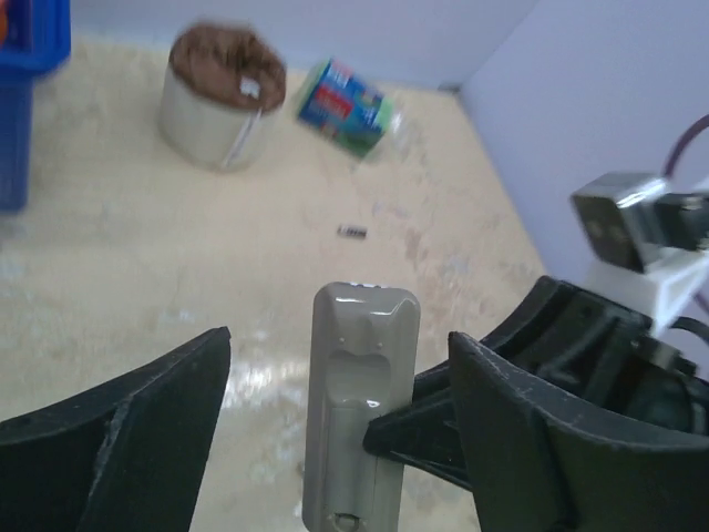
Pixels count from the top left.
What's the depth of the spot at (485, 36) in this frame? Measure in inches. 31.4 inches.
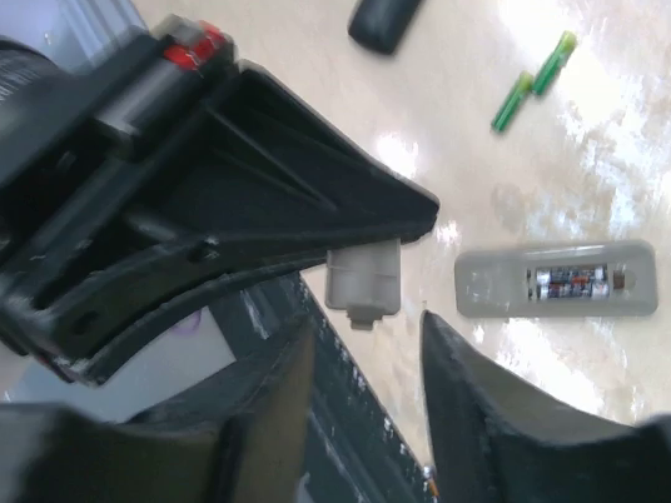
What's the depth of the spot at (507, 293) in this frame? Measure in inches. 13.2 inches.
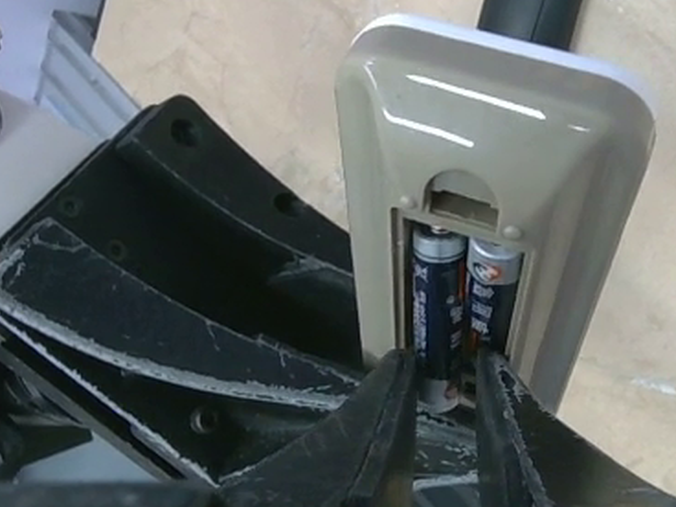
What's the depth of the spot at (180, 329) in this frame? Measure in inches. 6.7 inches.
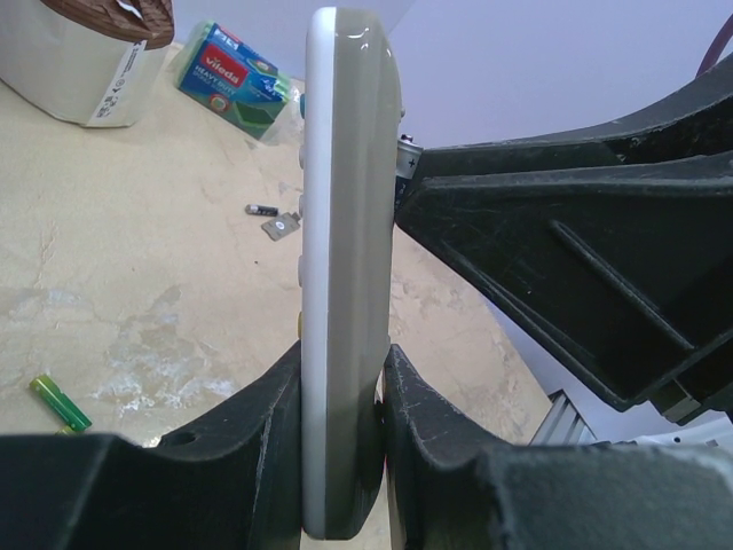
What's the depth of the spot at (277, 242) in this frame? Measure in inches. 19.8 inches.
